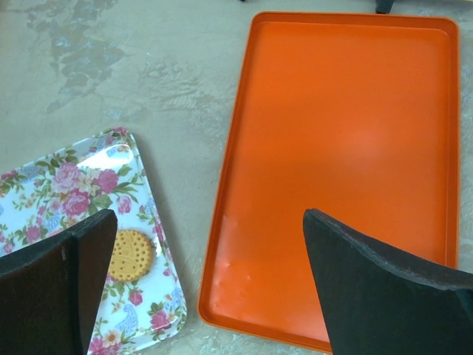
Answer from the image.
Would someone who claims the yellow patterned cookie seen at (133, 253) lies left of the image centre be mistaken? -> no
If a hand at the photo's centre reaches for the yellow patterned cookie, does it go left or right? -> left
